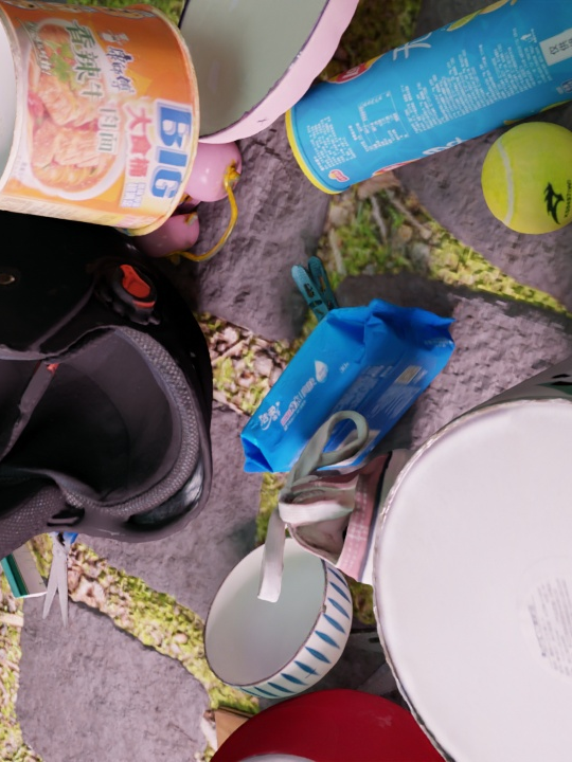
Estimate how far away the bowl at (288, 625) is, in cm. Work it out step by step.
Edge pixels: (290, 538), (290, 697)
True size ≈ 11.7 cm
Size in the image = 697 - 538 = 159 px
Focal length ≈ 970 px
Distance = focal length * true size / size in the image = 970 * 11.7 / 159 = 71.4 cm
